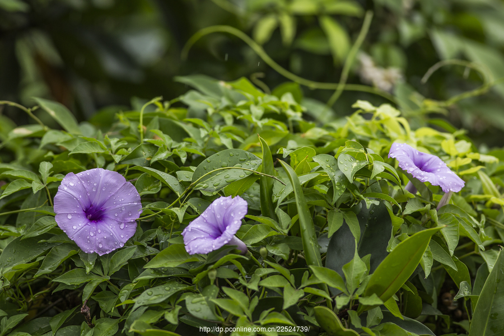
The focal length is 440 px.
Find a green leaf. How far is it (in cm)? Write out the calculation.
Pixel: (304, 220)
Endpoints: (284, 162), (316, 265)
Size in pixels = √((316 - 284)² + (265 - 162)²) = 108 px
Real size ≈ 7.8 cm
Distance = focal length · real size / size in pixels = 440 · 7.8 / 108 = 31.8 cm
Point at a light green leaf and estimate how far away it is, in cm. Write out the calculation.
Pixel: (399, 265)
Endpoints: (359, 309), (435, 227)
Size in pixels = √((435 - 359)² + (309 - 227)²) = 112 px
Real size ≈ 7.7 cm
Distance = focal length · real size / size in pixels = 440 · 7.7 / 112 = 30.2 cm
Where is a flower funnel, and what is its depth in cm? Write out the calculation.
Pixel: (97, 209)
Endpoints: (61, 182), (131, 235)
Size in pixels = √((131 - 61)² + (235 - 182)²) = 88 px
Real size ≈ 7.0 cm
Distance = focal length · real size / size in pixels = 440 · 7.0 / 88 = 35.0 cm
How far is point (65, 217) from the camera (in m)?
0.345
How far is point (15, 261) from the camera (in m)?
0.354
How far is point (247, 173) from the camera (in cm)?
35.5
